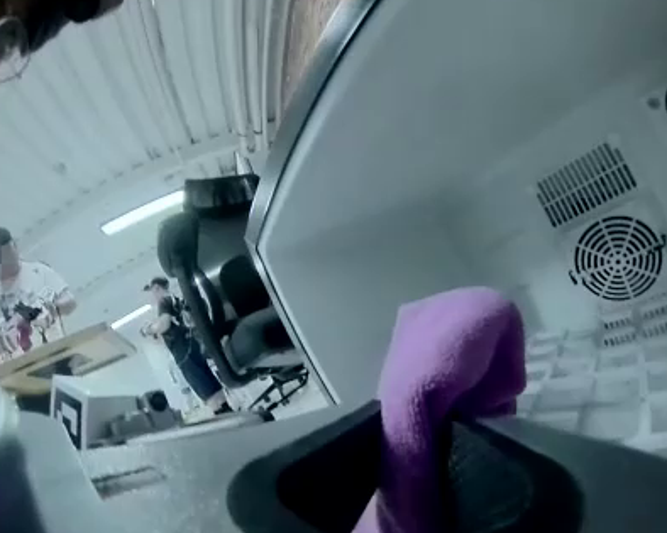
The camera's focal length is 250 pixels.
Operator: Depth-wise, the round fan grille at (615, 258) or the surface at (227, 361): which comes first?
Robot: the round fan grille at (615, 258)
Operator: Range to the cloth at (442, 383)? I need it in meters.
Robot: 0.080 m
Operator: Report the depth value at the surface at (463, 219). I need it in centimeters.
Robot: 26.4 cm
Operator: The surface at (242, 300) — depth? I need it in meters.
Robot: 0.860 m
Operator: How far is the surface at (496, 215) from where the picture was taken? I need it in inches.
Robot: 9.0 in
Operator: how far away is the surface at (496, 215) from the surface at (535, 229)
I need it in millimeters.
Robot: 44 mm
